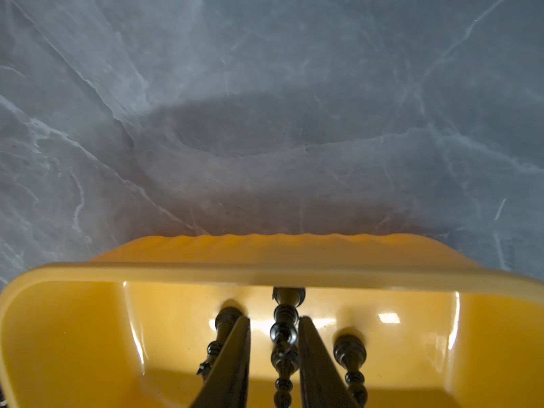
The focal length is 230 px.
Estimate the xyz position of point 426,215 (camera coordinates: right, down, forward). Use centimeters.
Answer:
(8.5, 0.6, 12.6)

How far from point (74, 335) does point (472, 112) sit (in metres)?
0.245

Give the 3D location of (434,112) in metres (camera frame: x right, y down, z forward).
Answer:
(0.082, -0.043, 0.114)

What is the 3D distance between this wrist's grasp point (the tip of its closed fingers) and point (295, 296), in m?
0.038

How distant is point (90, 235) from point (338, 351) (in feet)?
0.605

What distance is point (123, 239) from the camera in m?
0.162

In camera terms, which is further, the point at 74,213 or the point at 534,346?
the point at 74,213

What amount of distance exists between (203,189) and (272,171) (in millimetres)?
45

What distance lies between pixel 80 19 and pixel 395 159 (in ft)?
0.639

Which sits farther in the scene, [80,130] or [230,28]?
[80,130]

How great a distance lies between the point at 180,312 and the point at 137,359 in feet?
0.181

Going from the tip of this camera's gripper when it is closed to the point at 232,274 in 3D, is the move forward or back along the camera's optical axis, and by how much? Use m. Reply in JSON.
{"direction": "back", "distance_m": 0.019}

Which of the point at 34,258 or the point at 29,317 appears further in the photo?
the point at 34,258

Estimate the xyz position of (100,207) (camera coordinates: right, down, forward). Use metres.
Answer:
(-0.118, 0.002, 0.159)

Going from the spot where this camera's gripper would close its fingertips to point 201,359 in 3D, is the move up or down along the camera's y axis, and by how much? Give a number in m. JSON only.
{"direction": "down", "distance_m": 0.058}

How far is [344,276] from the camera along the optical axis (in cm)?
7.1

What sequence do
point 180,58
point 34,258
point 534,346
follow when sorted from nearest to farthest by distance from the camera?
point 534,346 → point 180,58 → point 34,258

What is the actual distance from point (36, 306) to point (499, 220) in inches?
9.33

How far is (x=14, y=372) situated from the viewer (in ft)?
0.366

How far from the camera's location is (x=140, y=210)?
0.507 feet

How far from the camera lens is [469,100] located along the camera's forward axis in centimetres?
11.1

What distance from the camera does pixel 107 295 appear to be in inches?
6.08

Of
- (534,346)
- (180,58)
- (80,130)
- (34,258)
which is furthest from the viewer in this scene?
(34,258)

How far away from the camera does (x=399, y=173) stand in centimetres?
12.3

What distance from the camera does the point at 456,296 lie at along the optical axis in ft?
0.422

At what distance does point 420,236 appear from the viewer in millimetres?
126

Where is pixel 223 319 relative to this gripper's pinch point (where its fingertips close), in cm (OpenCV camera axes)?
(-3.0, 2.1, 5.3)
